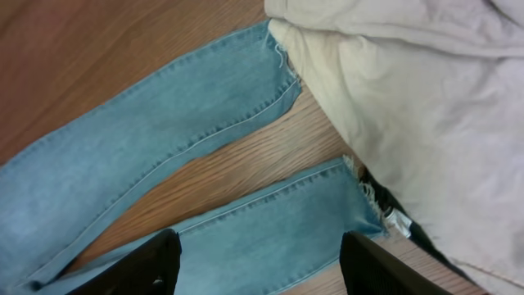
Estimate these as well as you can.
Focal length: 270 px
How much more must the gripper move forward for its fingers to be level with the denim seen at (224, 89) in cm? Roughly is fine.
31
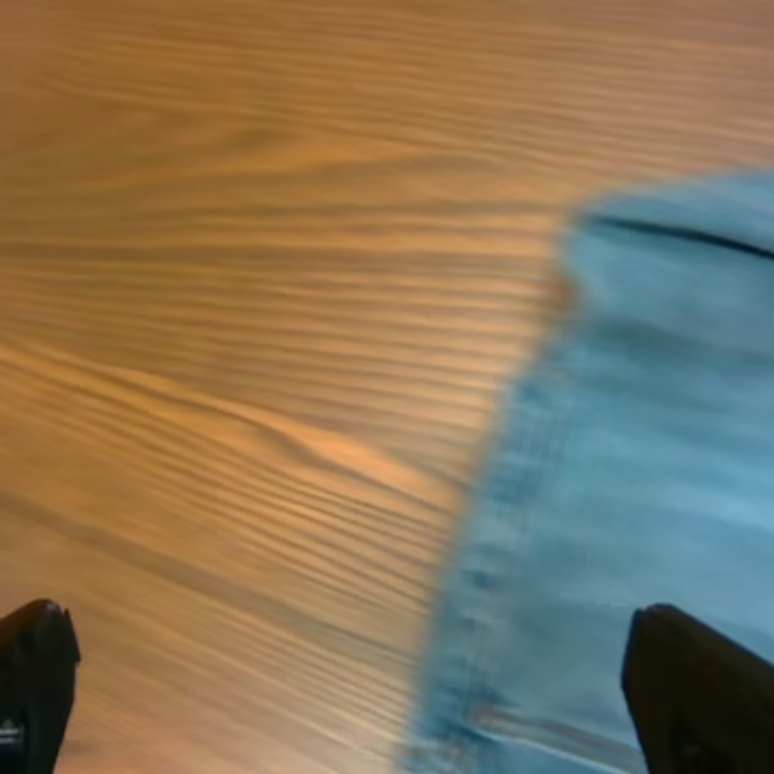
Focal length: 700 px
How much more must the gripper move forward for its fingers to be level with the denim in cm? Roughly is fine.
13
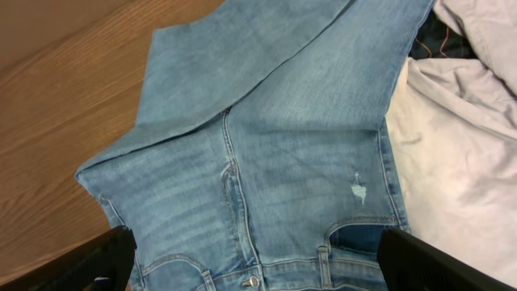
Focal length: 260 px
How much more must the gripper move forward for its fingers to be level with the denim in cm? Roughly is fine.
26
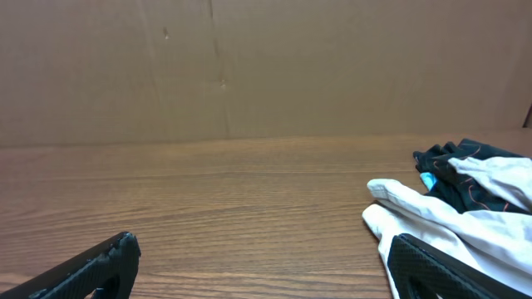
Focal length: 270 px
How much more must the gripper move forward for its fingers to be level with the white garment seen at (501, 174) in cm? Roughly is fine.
23
